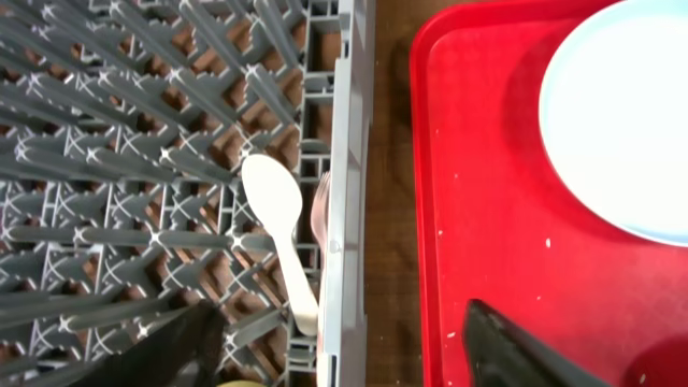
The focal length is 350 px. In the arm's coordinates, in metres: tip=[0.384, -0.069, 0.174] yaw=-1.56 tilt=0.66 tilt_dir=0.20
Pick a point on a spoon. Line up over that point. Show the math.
Spoon: at (266, 176)
Where the gripper would land: (377, 281)
Offset right in the picture ≈ -0.063 m
Offset up in the picture ≈ 0.067 m
Picture right, in the arm's axes = (cos(yaw), sin(yaw)) = (cos(-1.56), sin(-1.56)) = (0.011, -1.000)
Picture up, in the arm's axes = (-sin(yaw), cos(yaw)) = (1.000, 0.011)
Move = offset right × picture right + offset up × picture up = -0.063 × (0.011, -1.000) + 0.067 × (1.000, 0.011) = (0.066, 0.064) m
New position = tip + move = (0.384, -0.069) + (0.066, 0.064) = (0.450, -0.005) m
Length of the move = √(0.066² + 0.064²) = 0.092 m
Lined up to begin with (within 0.02 m)? 0.092 ≥ 0.02, so no
